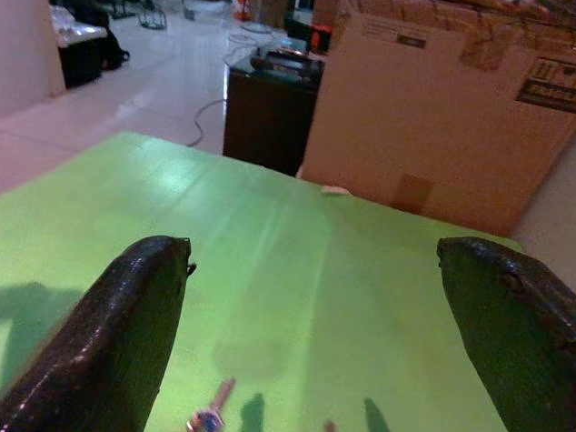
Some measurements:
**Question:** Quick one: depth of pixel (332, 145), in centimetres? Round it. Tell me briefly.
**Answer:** Looking through the camera, pixel (332, 145) is about 51 cm away.

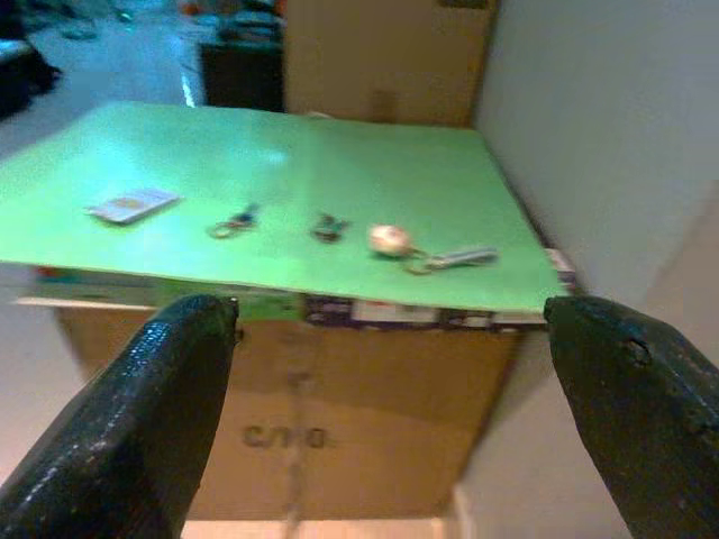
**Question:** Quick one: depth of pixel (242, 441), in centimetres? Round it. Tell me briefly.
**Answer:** Looking through the camera, pixel (242, 441) is about 61 cm away.

